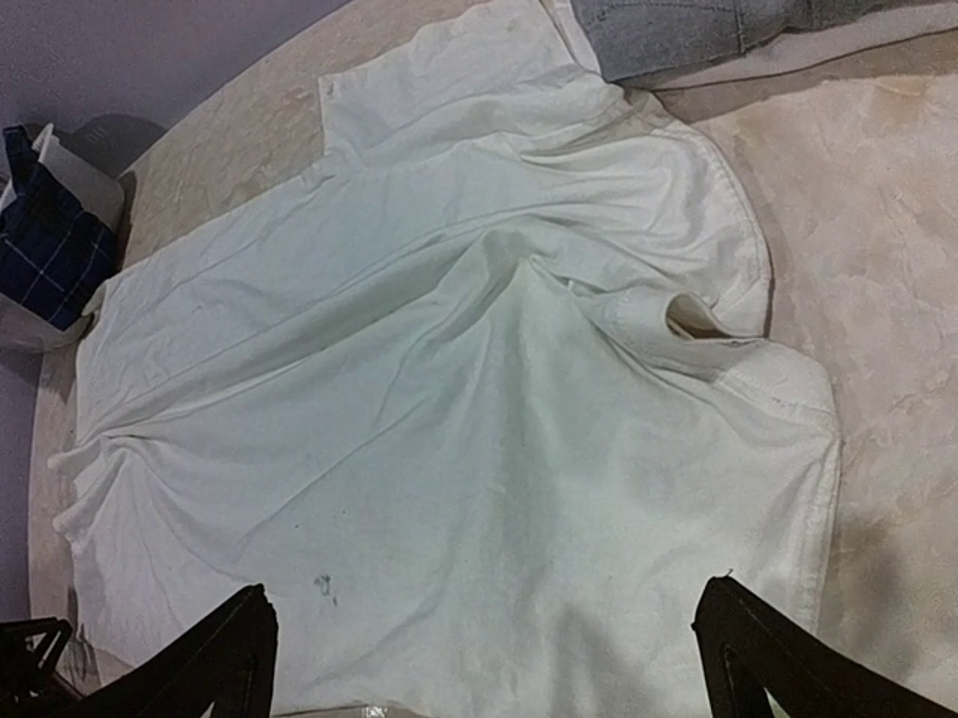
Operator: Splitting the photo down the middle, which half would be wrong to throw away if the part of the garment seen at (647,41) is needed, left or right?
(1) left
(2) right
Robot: (2) right
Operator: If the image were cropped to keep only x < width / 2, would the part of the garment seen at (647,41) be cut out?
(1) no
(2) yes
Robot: (2) yes
